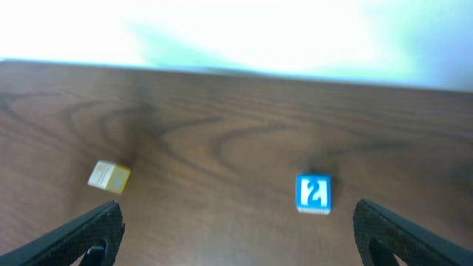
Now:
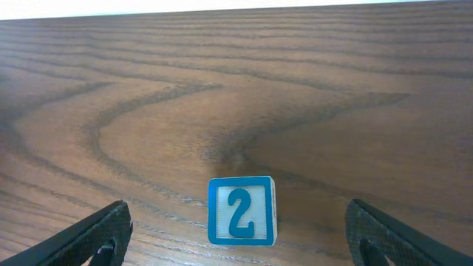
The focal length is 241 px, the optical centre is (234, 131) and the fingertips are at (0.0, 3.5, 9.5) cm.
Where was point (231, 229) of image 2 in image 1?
[308, 200]
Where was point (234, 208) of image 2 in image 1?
[310, 190]
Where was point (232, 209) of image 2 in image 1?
[309, 190]
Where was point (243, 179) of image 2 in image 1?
[316, 176]
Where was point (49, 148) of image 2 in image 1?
[186, 152]
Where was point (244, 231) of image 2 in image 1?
[315, 202]
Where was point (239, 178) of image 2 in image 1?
[313, 175]
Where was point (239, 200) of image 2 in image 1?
[312, 186]
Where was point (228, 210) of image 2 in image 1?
[307, 191]
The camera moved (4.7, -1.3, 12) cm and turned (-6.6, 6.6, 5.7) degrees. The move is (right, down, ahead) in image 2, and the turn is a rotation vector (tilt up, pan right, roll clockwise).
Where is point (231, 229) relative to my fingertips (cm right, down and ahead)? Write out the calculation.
In image 1: (308, 200)
Lens distortion: small
With the camera's turn undone = (308, 200) rotated by (6.6, -6.6, -5.7) degrees = (282, 163)
Disparity in y = 163 - 229 = -66 px
Pixels from centre = 163 - 131 = 32 px
Depth = (focal length * move down - pixels from centre * move ahead) / disparity = (241 * (-1.3) - 32 * 12) / (-66) = (-313.3 - 384) / (-66) = -697.3 / (-66) = 10.6 cm
Right of the camera = (x - centre x) * depth / focal length = (231 - 234) * 10.6 / 241 = -0.1 cm
Down from the camera = (y - centre y) * depth / focal length = (229 - 131) * 10.6 / 241 = 4.3 cm
From the fingertips = (right, down, depth) - fingertips = (-0.1, 4.3, 10.6) - (0.0, 3.5, 9.5) = (-0.1, 0.8, 1.1) cm
If I closed now, would that point be between the fingertips? maybe
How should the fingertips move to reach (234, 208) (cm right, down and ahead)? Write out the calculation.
In image 1: (310, 190)
Lens distortion: small
With the camera's turn undone = (310, 190) rotated by (6.6, -6.6, -5.7) degrees = (283, 154)
Disparity in y = 154 - 208 = -54 px
Pixels from centre = 154 - 131 = 23 px
Depth = (focal length * move down - pixels from centre * move ahead) / disparity = (241 * (-1.3) - 23 * 12) / (-54) = (-313.3 - 276) / (-54) = -589.3 / (-54) = 10.9 cm
Right of the camera = (x - centre x) * depth / focal length = (234 - 234) * 10.9 / 241 = 0.0 cm
Down from the camera = (y - centre y) * depth / focal length = (208 - 131) * 10.9 / 241 = 3.5 cm
From the fingertips = (right, down, depth) - fingertips = (0.0, 3.5, 10.9) - (0.0, 3.5, 9.5) = (0.0, 0.0, 1.4) cm
If I closed now, would that point be between the fingertips? maybe
